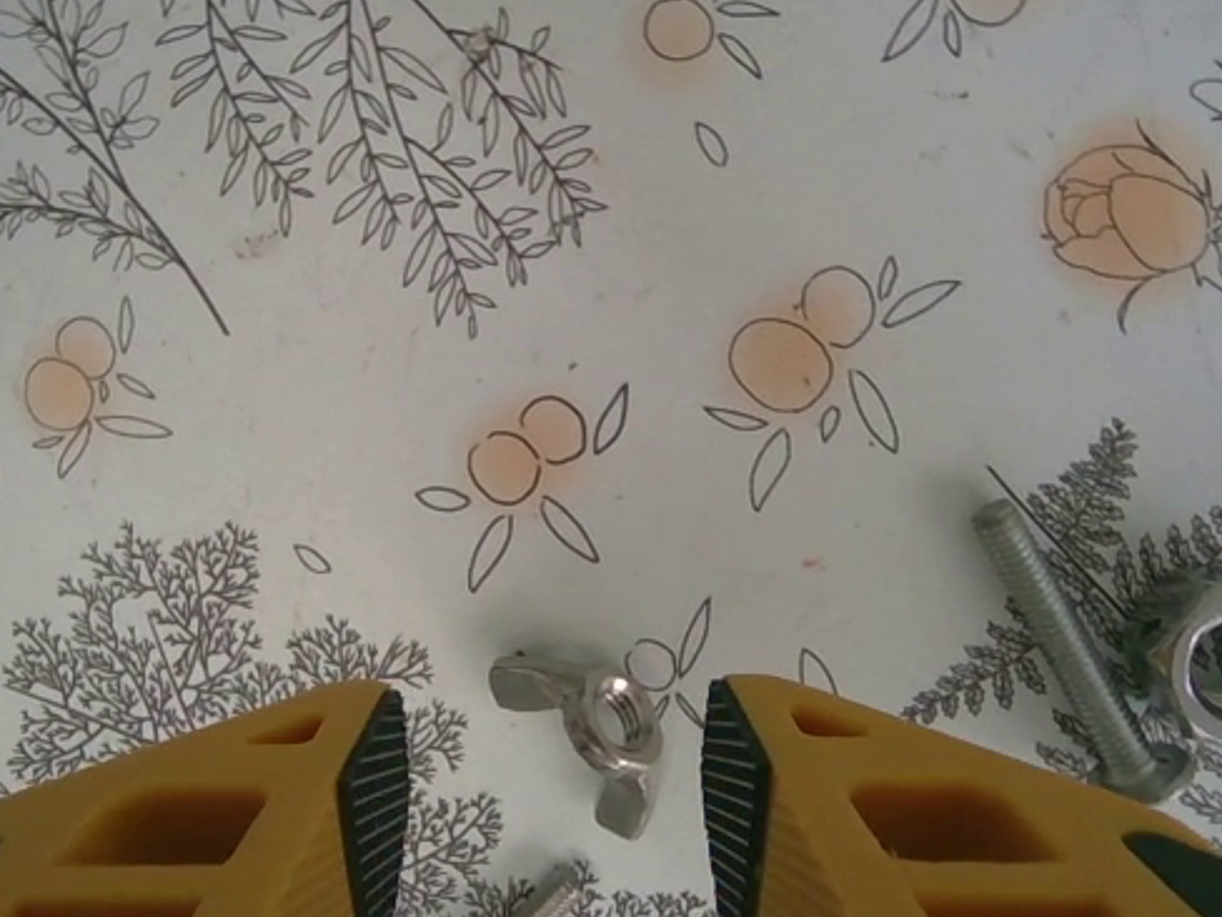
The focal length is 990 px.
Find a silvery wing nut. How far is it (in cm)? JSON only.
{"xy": [597, 720], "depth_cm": 12.5}
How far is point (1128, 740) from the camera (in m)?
0.114
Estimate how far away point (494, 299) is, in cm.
12.6
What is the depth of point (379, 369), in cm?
12.8
